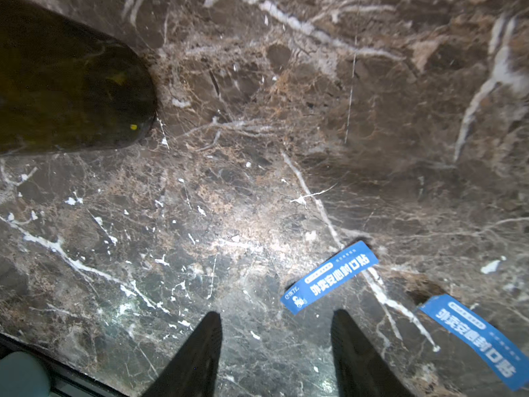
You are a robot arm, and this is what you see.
(1) Should the gripper go up or down in the onboard camera view so it's aimed squarely at the blue label located at (497, 351)? Tell me briefly.
Solution: Should be down.
(2) At what distance from the camera does the blue label located at (497, 351) appear? Tell me briefly.
Solution: Approximately 14.5 cm.
(3) Give the lateral move that would center the gripper on the blue label located at (497, 351). Tell me briefly.
Solution: 14.2 cm to the right, approximately.
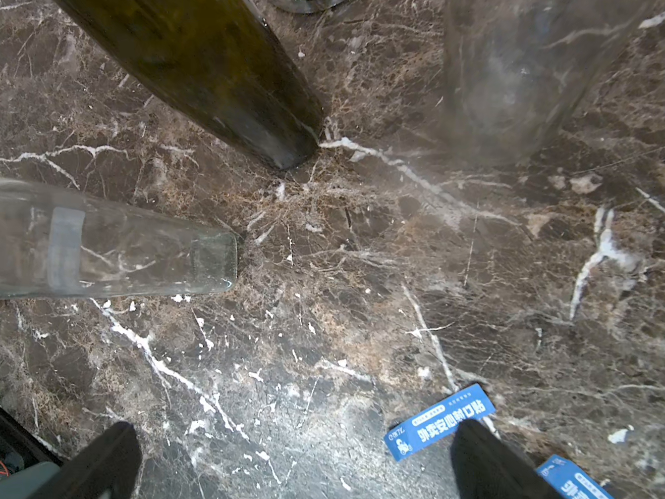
(4) Should the gripper go up or down in the onboard camera view so it's aimed squarely at the bottle located at (157, 2)? Tell me briefly.
Solution: Should be up.
(5) At what distance from the camera does the label located at (436, 422) appear? Tell me briefly.
Solution: Approximately 24.5 cm.
(6) Give the lateral move that would center the gripper on the label located at (436, 422). Tell me briefly.
Solution: 10.0 cm to the right, approximately.
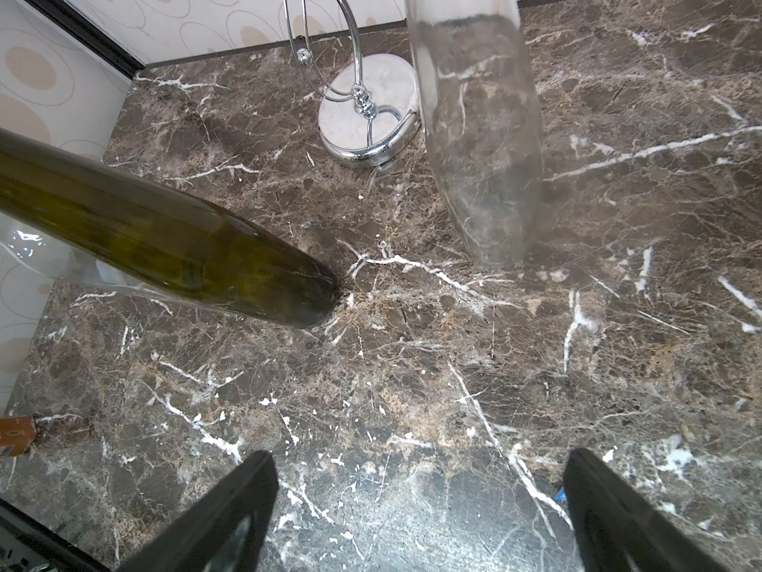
(7) Should the gripper go up or down in the onboard camera view so it's aimed squarely at the bottle located at (147, 233)? Tell me briefly.
Solution: Should be up.
(8) At what distance from the camera does the bottle located at (147, 233) appear? Tell me briefly.
Solution: Approximately 19.0 cm.
(9) Give the lateral move that would center the gripper on the bottle located at (147, 233). Tell me briefly.
Solution: 16.4 cm to the left, approximately.
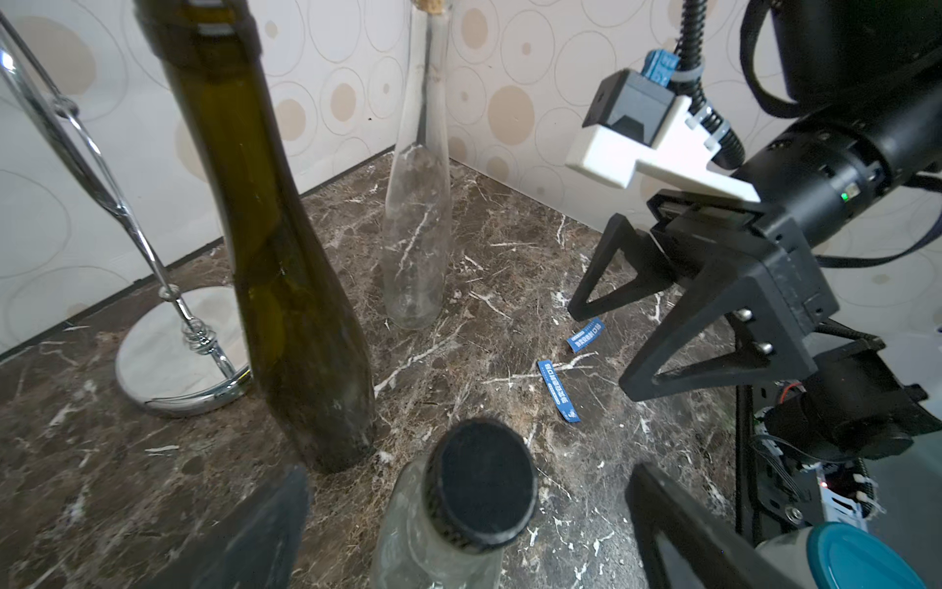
(10) At what distance from the camera does the corked green bottle appear? Tell me briefly.
Solution: Approximately 18.7 cm.
(11) Give the lateral move that would center the gripper on the black cap located at (479, 483). Tell me briefly.
Solution: 0.3 cm to the right, approximately.
